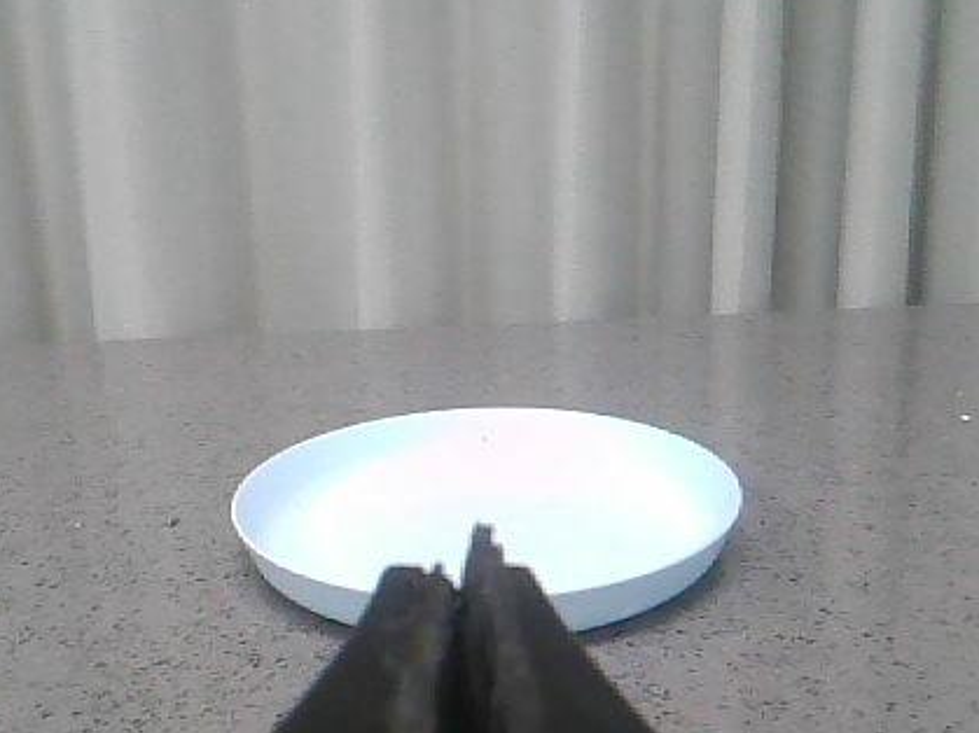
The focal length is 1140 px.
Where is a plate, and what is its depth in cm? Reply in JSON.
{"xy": [618, 510], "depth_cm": 45.2}
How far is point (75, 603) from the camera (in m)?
0.390
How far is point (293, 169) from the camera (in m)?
0.751
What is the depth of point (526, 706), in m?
0.088
